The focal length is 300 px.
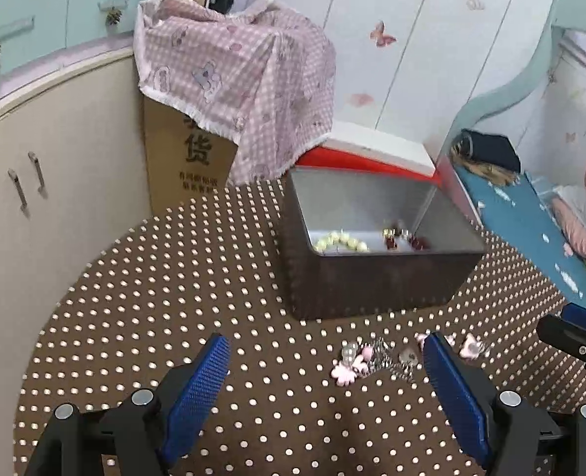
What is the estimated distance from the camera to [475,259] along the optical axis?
0.656ft

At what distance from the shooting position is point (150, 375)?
16.2 centimetres

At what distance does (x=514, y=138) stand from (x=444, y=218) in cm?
159.1

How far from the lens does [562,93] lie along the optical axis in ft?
3.348

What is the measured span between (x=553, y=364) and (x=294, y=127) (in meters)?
1.053

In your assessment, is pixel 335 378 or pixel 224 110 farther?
pixel 224 110

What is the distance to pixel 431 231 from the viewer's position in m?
0.268

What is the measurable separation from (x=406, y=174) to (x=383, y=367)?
3.992 feet

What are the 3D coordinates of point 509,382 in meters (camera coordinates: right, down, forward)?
(0.176, 0.118, 0.183)

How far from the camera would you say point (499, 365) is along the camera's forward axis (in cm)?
19.6

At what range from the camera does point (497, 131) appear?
4.259ft

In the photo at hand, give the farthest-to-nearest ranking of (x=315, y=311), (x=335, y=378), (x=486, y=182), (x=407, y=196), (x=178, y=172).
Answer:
(x=486, y=182) > (x=178, y=172) > (x=407, y=196) > (x=315, y=311) > (x=335, y=378)

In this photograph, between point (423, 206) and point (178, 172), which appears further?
point (178, 172)

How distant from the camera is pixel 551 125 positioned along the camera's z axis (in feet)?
3.796

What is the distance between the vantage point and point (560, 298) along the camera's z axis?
27.0 centimetres

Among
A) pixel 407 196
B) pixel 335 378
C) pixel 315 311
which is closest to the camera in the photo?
pixel 335 378

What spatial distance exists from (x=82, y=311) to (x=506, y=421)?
25.0cm

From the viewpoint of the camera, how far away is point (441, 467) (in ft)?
0.440

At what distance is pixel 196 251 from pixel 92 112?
0.719m

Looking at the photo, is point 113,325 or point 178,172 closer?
point 113,325

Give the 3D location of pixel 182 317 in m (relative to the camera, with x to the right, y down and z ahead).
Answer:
(-0.079, 0.054, 0.199)

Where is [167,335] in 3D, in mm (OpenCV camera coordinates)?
(-86, 64, 186)

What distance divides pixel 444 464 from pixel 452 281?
0.141m
